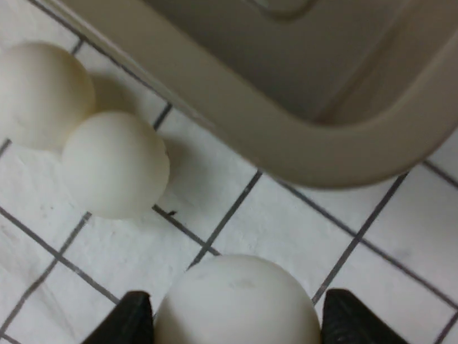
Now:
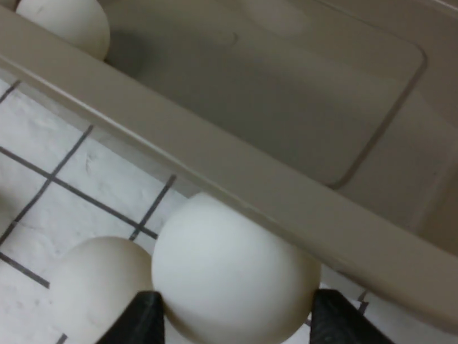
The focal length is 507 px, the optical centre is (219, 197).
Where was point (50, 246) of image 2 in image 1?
out of view
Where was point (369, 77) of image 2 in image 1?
out of view
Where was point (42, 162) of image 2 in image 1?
out of view
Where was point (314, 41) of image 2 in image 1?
out of view
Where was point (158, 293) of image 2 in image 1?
on the gripper
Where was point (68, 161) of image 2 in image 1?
out of view
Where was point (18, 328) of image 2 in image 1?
out of view
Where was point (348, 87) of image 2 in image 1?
out of view
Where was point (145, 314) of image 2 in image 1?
on the gripper
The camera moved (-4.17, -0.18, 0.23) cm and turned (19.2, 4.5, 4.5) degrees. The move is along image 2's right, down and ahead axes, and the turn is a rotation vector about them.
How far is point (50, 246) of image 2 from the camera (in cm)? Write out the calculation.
Match in image 1: out of view, so can't triangulate
Depth ≈ 21.5 cm
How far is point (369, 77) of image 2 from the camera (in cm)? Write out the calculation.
Match in image 1: out of view, so can't triangulate
Depth ≈ 24.6 cm
